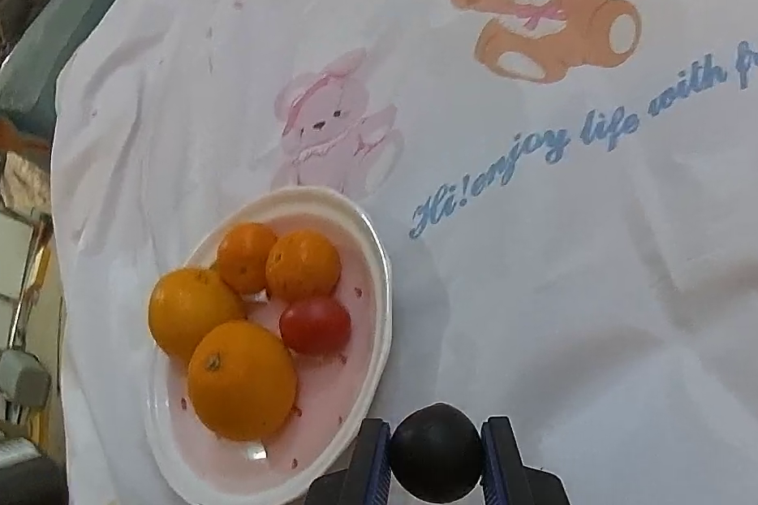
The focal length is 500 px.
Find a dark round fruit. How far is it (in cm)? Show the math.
Pixel: (436, 454)
Edges: (403, 420), (472, 490)
Size in the image = √((472 - 403)² + (490 - 420)²) = 98 px
True size ≈ 2.3 cm
Depth = focal length × true size / size in the image = 500 × 2.3 / 98 = 11.7 cm
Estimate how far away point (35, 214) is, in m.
2.031
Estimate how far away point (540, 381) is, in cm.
20.0
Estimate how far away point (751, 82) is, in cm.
18.9
